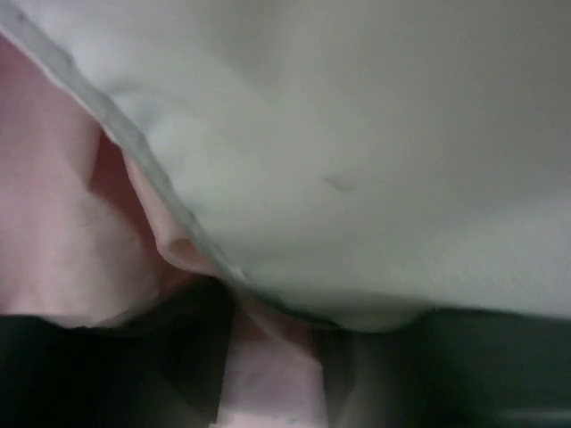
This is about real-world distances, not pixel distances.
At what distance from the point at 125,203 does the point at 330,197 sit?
0.070m

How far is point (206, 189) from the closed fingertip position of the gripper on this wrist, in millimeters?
68

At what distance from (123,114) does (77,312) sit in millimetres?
74

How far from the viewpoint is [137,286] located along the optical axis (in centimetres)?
11.8

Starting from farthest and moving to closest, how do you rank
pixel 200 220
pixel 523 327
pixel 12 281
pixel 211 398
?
pixel 12 281 > pixel 200 220 > pixel 211 398 > pixel 523 327

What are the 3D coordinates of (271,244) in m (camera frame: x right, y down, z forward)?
(-0.004, 0.006, 0.087)

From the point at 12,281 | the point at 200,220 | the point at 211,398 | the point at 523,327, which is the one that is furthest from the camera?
the point at 12,281

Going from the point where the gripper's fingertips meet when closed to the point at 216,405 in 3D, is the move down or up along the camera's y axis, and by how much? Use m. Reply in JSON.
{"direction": "down", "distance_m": 0.022}

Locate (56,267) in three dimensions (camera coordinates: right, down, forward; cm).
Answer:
(-7.7, 1.6, 11.5)

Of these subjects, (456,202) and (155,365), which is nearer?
(155,365)

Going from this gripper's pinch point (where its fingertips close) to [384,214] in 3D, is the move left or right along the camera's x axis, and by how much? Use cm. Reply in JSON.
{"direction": "right", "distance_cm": 2.8}

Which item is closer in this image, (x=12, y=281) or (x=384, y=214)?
(x=384, y=214)

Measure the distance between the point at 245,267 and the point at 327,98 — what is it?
0.151 feet

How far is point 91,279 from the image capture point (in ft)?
0.380

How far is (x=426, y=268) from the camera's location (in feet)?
0.266

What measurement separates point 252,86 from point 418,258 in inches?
2.20

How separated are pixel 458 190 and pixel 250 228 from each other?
0.159ft

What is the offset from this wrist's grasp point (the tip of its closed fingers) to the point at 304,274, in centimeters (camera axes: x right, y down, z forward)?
(1.0, -0.3, -6.2)

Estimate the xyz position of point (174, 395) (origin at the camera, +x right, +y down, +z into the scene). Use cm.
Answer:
(-1.8, 2.8, 5.4)

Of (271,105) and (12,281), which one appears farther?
(12,281)

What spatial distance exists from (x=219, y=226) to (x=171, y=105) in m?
0.031

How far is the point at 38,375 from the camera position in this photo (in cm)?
3.1

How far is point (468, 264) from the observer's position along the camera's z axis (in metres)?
0.079

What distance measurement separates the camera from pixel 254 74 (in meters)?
0.081

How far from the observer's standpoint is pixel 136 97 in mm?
83

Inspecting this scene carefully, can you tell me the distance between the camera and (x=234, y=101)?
0.268ft

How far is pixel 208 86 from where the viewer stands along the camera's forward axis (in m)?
0.081
